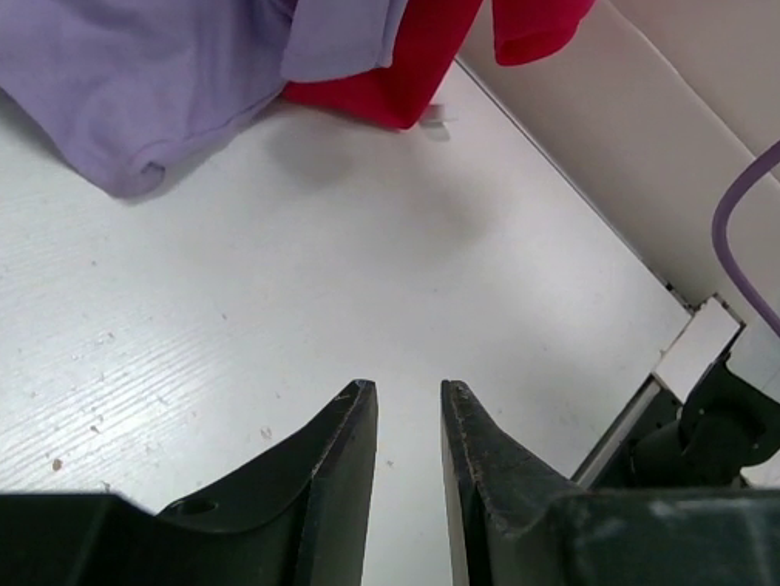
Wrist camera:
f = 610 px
**Question:** How far do I need to slide sideways to line up with the t-shirt @ (141, 51) (mm)? No need to be exact.
**Answer:** left: 205 millimetres

**Question:** Is the t-shirt @ (141, 51) still farther away than 570 millimetres along the line the tool tip is pointing?
**Answer:** no

